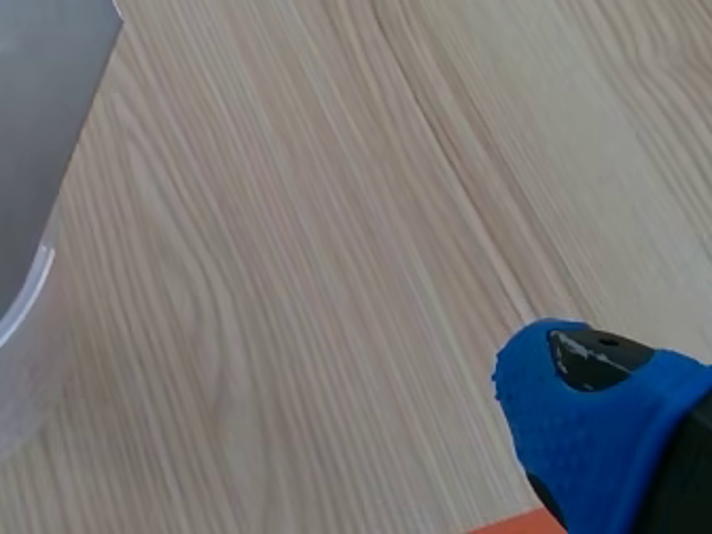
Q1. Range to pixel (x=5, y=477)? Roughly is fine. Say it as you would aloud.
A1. twenty-two centimetres

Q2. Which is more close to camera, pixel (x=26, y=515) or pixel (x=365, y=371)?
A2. pixel (x=26, y=515)

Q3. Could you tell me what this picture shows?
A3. It shows a light wood-grain surface with part of a grey, clear-edged object at the left, a blue and black gripper tip at the lower right, and a bit of something orange at the bottom edge.

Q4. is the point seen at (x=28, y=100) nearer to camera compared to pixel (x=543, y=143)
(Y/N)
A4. Y

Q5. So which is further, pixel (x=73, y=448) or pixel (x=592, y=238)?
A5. pixel (x=592, y=238)

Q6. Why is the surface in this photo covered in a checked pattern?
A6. It isn't checked; the surface has a streaky wood-grain pattern.

